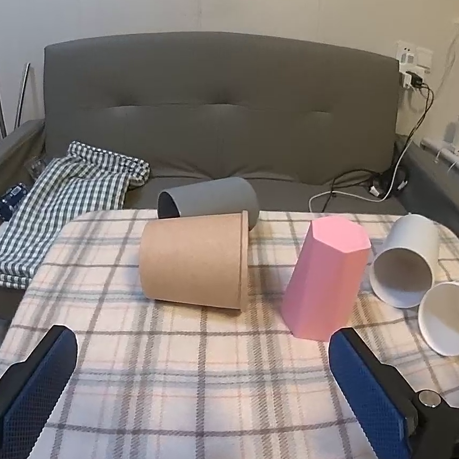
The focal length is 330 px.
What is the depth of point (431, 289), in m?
0.250
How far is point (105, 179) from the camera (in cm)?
83.0
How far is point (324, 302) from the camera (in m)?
0.247
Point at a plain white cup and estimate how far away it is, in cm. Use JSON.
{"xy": [401, 274], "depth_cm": 32.6}
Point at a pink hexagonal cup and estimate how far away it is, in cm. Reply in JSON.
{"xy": [321, 291], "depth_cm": 24.2}
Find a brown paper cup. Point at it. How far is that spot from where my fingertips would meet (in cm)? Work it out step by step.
Where the fingertips would meet: pixel (201, 324), depth: about 13.1 cm
Brown paper cup: pixel (191, 260), depth: about 25.8 cm
Ahead = object depth - fingertip depth = 25.8 - 13.1 = 12.7 cm
Right of the fingertips: about -0.8 cm
Down from the fingertips: about -1.8 cm
Straight-line distance = sqrt(ahead^2 + right^2 + down^2) = sqrt(12.7^2 + (-0.8)^2 + (-1.8)^2) = 12.9 cm
